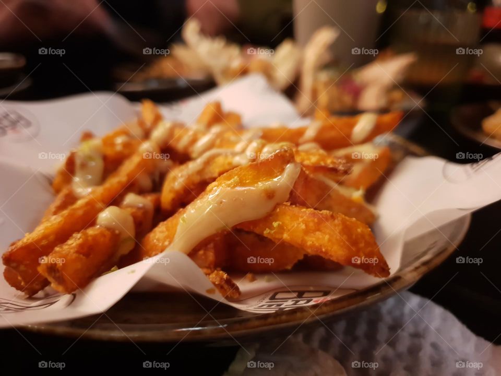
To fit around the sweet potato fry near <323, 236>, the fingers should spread 0.7 inches.
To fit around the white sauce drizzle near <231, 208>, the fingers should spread 0.6 inches.
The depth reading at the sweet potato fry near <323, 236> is 8.4 inches.
